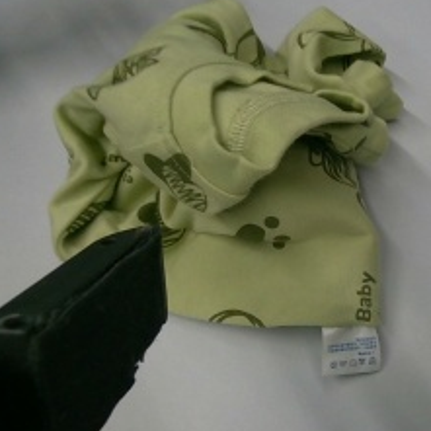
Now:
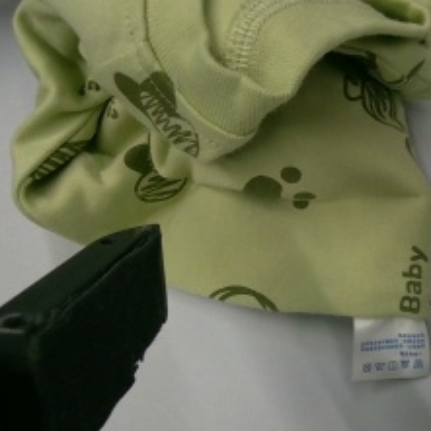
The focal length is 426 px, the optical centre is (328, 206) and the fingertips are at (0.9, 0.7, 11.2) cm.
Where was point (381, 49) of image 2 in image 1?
[334, 131]
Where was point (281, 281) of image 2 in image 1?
[266, 303]
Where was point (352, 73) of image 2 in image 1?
[314, 145]
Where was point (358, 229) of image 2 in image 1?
[323, 261]
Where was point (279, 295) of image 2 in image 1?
[265, 314]
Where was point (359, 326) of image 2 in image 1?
[326, 333]
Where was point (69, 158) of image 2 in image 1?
[93, 215]
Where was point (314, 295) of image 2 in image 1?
[292, 312]
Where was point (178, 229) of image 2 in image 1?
[181, 268]
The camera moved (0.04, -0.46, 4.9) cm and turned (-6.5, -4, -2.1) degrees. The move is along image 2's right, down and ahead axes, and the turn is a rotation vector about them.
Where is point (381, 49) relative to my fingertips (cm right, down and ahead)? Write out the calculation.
In image 1: (334, 131)
Lens distortion: small
Corrected for the turn = (334, 131) rotated by (6.5, 4, 2.1) degrees = (368, 80)
Shift in y = 80 − 49 = 31 px
Pixels from centre = 80 − 206 = -126 px
Depth = (focal length × move down − pixels from centre × move ahead) / shift = (426 × (-0.46) − (-126) × 4.9) / 31 = (-195.96 − (-617.4)) / 31 = 421.44 / 31 = 13.6 cm
Right of the camera = (x − centre x) × depth / focal length = (381 − 328) × 13.6 / 426 = 1.7 cm
Down from the camera = (y − centre y) × depth / focal length = (49 − 206) × 13.6 / 426 = -5.0 cm
From the fingertips = (right, down, depth) − fingertips = (1.7, -5.0, 13.6) − (0.9, 0.7, 11.2) = (0.8, -5.7, 2.4) cm
Between the fingers? no
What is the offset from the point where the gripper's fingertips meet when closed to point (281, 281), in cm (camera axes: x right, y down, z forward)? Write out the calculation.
In image 1: (266, 303)
Lens distortion: small
Corrected for the turn = (266, 303) rotated by (6.5, 4, 2.1) degrees = (294, 251)
Shift in y = 251 − 281 = -30 px
Pixels from centre = 251 − 206 = 45 px
Depth = (focal length × move down − pixels from centre × move ahead) / shift = (426 × (-0.46) − 45 × 4.9) / (-30) = (-195.96 − 220.5) / (-30) = -416.46 / (-30) = 13.9 cm
Right of the camera = (x − centre x) × depth / focal length = (281 − 328) × 13.9 / 426 = -1.5 cm
Down from the camera = (y − centre y) × depth / focal length = (281 − 206) × 13.9 / 426 = 2.4 cm
From the fingertips = (right, down, depth) − fingertips = (-1.5, 2.4, 13.9) − (0.9, 0.7, 11.2) = (-2.4, 1.7, 2.7) cm
Between the fingers? no
